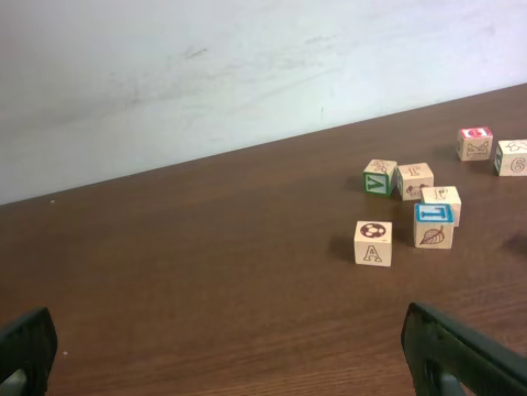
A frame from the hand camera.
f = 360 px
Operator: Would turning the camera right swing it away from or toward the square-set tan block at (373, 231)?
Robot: toward
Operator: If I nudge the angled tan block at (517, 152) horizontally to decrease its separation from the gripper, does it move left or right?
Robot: left
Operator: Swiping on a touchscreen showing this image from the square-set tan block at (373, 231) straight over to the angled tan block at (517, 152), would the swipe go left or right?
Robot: right
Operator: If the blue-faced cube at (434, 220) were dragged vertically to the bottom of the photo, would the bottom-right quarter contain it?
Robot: yes
